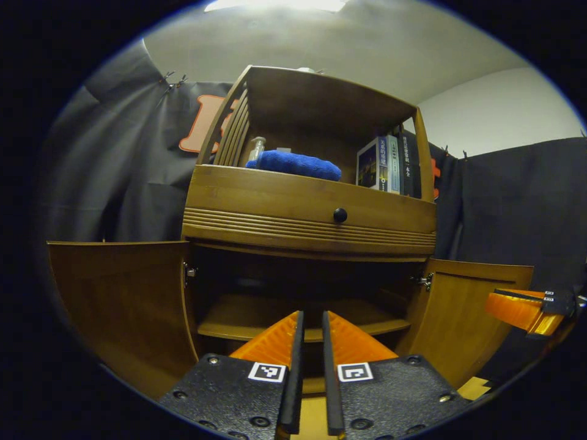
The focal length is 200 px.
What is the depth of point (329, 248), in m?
0.34
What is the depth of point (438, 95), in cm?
119.6
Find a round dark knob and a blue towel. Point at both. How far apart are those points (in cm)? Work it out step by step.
Round dark knob: at (339, 216), depth ~ 33.7 cm
Blue towel: at (276, 161), depth ~ 35.9 cm
Offset in the image plane ~ 17.0 cm
Depth offset = 35.9 - 33.7 = 2.2 cm
Straight-line distance = sqrt(offset in the image plane**2 + depth offset**2) = sqrt(17.0**2 + 2.2**2) = 17.1 cm
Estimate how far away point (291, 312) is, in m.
0.49
